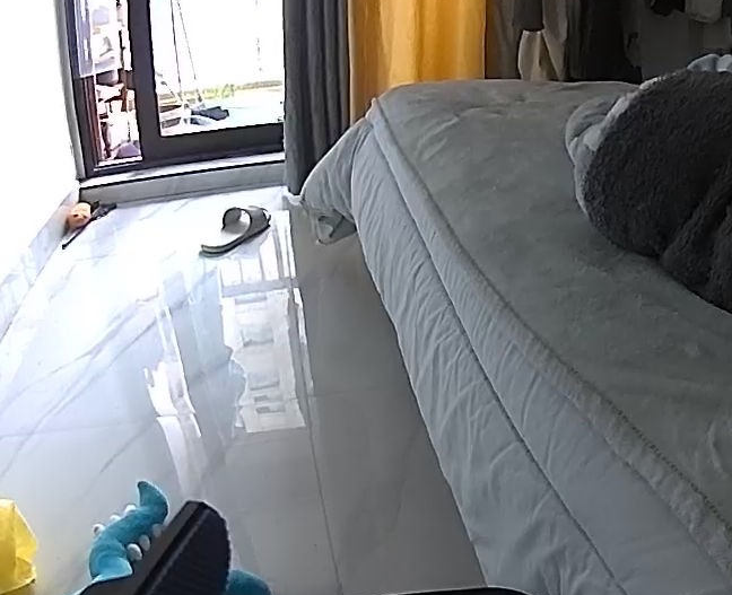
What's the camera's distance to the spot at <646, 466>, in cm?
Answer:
34.9
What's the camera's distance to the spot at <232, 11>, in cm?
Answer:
219.4
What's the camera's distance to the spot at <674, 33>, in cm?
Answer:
210.4
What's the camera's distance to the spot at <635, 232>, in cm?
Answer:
54.3
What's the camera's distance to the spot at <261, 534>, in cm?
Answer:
89.8
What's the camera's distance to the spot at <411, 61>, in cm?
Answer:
194.3
